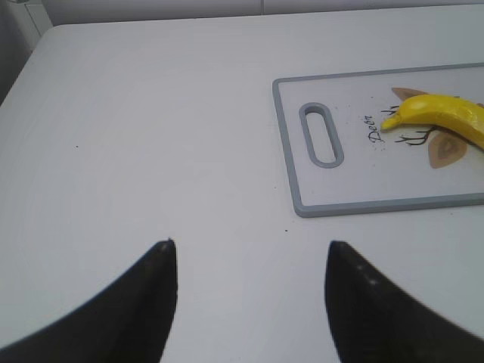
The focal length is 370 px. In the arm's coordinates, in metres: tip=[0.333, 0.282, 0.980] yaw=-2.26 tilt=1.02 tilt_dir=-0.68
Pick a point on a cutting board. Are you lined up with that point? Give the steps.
Cutting board: pixel (302, 193)
Going straight down, the gripper lands: below the image
Gap right in the image ≈ 0.058 m
Gap up in the image ≈ 0.184 m
Image right, in the arm's axes = (cos(yaw), sin(yaw)) = (cos(-2.26), sin(-2.26)) = (-0.636, -0.772)
Image up, in the arm's axes = (-sin(yaw), cos(yaw)) = (0.772, -0.636)
Move = gap right · image right + gap up · image up = 0.058 · (-0.636, -0.772) + 0.184 · (0.772, -0.636) = (0.105, -0.162) m
Goal = tip + move = (0.333, 0.282) + (0.105, -0.162) = (0.438, 0.120) m
Length of the move = √(0.105² + (-0.162)²) = 0.193 m
Lined up (within 0.02 m)? 0.193 ≥ 0.02, so no
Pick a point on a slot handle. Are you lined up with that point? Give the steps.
Slot handle: pixel (321, 135)
Going straight down, the gripper lands: below the image
Gap right in the image ≈ 0.089 m
Gap up in the image ≈ 0.272 m
Image right, in the arm's axes = (cos(yaw), sin(yaw)) = (cos(-2.26), sin(-2.26)) = (-0.636, -0.772)
Image up, in the arm's axes = (-sin(yaw), cos(yaw)) = (0.772, -0.636)
Move = gap right · image right + gap up · image up = 0.089 · (-0.636, -0.772) + 0.272 · (0.772, -0.636) = (0.153, -0.242) m
Goal = tip + move = (0.333, 0.282) + (0.153, -0.242) = (0.486, 0.040) m
Length of the move = √(0.153² + (-0.242)²) = 0.286 m
Lined up (within 0.02 m)? 0.286 ≥ 0.02, so no
